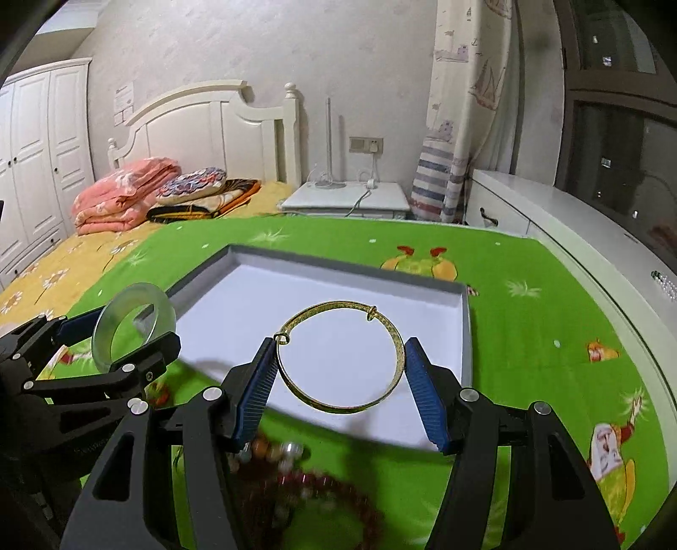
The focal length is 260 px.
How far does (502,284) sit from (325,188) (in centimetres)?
108.9

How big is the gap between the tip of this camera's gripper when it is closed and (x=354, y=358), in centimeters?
8.8

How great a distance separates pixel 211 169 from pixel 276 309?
1.19 m

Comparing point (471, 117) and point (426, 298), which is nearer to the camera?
point (426, 298)

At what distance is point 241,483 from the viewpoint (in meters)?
0.11

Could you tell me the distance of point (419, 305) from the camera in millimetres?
263

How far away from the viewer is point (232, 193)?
3.629 ft

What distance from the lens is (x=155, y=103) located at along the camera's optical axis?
1060 mm

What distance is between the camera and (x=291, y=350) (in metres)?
0.22

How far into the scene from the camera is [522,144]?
0.69 meters

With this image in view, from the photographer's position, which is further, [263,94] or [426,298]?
[263,94]

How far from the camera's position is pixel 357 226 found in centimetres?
43.5

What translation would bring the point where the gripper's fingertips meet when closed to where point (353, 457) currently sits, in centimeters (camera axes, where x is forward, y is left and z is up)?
(1.4, -0.7, -8.1)

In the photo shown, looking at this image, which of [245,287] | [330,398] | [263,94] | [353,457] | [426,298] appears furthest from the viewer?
[263,94]

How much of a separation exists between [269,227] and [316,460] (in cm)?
38.6

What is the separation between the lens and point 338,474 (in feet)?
0.44

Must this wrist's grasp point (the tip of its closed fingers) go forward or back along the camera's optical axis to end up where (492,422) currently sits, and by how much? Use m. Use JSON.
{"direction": "back", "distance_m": 0.073}

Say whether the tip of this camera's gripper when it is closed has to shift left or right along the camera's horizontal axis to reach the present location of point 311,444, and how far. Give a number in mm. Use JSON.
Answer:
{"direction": "left", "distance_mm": 21}

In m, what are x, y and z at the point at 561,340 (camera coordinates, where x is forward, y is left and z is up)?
(0.206, -0.245, -0.068)

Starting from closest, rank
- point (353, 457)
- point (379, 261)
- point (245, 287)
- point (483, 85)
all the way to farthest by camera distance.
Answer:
point (353, 457) → point (245, 287) → point (379, 261) → point (483, 85)

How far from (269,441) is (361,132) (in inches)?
54.21

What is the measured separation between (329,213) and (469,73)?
763 mm

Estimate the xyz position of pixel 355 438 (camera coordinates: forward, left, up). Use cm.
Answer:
(13.3, -0.9, -9.3)

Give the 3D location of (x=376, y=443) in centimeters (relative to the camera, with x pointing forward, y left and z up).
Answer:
(12.7, -2.1, -9.3)

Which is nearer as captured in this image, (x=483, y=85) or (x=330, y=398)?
(x=330, y=398)

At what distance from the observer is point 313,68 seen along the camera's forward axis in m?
1.01

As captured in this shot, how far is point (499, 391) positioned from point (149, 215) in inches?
57.05
